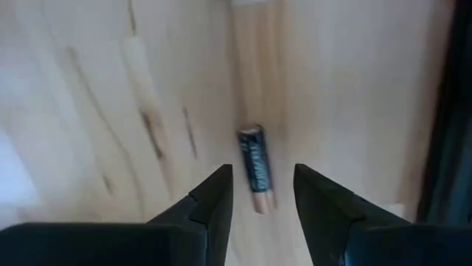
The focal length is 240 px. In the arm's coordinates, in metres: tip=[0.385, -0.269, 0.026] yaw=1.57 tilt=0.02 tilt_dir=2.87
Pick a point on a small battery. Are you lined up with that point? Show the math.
Small battery: at (251, 137)
Spot straight below the gripper: (260, 163)
Error right in the picture ≈ -0.004 m
Error up in the picture ≈ 0.013 m
Picture right, in the arm's axes = (cos(yaw), sin(yaw)) = (cos(1.57), sin(1.57)) = (0.001, 1.000)
Picture up, in the arm's axes = (-sin(yaw), cos(yaw)) = (-1.000, 0.001)
Move = error right × picture right + error up × picture up = -0.004 × (0.001, 1.000) + 0.013 × (-1.000, 0.001) = (-0.013, -0.004) m
Target = tip + move = (0.385, -0.269) + (-0.013, -0.004) = (0.372, -0.273) m
Length of the move = √((-0.013)² + (-0.004)²) = 0.014 m
Lined up (within 0.02 m)? 0.014 < 0.02, so yes
